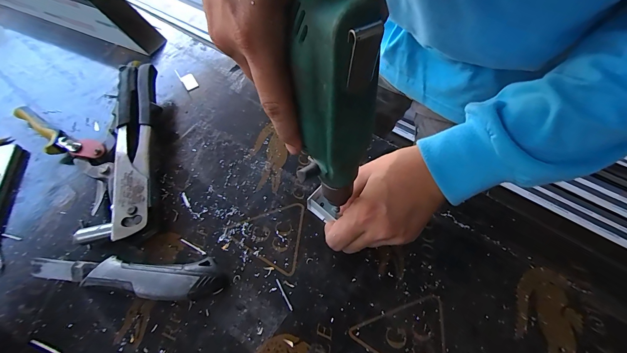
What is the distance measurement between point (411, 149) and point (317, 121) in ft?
0.41

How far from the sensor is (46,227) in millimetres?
347

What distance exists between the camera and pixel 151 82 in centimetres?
40.8

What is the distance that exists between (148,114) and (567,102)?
42.5 cm

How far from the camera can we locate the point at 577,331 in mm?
272

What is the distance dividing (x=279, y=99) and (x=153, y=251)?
0.25m

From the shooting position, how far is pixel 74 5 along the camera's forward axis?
1.589 feet

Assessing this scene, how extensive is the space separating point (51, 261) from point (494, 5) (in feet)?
1.53

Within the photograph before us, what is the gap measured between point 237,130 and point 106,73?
254mm

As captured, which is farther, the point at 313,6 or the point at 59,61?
the point at 59,61

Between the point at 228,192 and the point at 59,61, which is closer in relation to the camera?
the point at 228,192

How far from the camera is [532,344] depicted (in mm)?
268

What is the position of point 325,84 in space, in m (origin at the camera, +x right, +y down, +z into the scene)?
(0.006, -0.051, 0.166)

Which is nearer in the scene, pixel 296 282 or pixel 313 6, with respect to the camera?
pixel 313 6

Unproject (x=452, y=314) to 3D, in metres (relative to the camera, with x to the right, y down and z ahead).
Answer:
(0.132, 0.130, 0.284)

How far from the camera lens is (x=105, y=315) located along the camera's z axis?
11.73 inches

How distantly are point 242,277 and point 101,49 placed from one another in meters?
0.47

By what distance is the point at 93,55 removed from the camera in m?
0.50

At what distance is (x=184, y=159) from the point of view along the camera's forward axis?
1.263 ft

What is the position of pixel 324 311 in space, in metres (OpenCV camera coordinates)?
(0.010, 0.130, 0.290)

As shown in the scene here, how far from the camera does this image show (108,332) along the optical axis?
290 mm

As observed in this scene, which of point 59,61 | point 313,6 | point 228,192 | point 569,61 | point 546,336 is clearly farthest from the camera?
point 59,61

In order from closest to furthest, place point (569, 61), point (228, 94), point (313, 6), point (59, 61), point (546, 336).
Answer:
point (313, 6) → point (569, 61) → point (546, 336) → point (228, 94) → point (59, 61)
